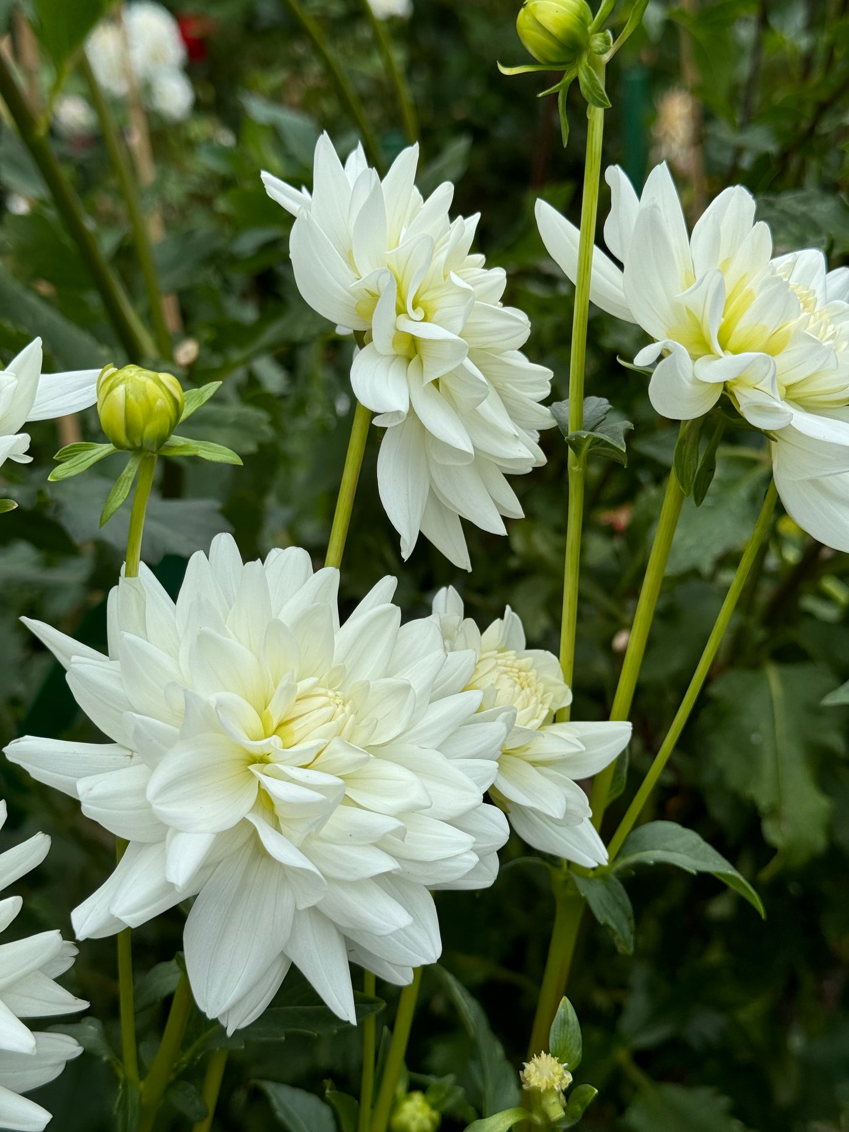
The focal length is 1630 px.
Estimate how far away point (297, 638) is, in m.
0.388
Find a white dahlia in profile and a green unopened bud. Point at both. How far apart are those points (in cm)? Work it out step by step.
White dahlia in profile: pixel (422, 342), depth ≈ 41.0 cm
Green unopened bud: pixel (138, 406), depth ≈ 38.9 cm
Gap across the image ≈ 7.0 cm
Depth gap = 41.0 - 38.9 = 2.1 cm
Total distance = √(gap across the image² + depth gap²) = √(7.0² + 2.1²) = 7.3 cm
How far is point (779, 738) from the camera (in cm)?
64.1
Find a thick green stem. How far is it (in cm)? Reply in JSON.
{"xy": [577, 384], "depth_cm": 43.5}
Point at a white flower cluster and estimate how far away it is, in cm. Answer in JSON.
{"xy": [277, 776], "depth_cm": 37.3}
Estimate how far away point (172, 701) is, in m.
0.373
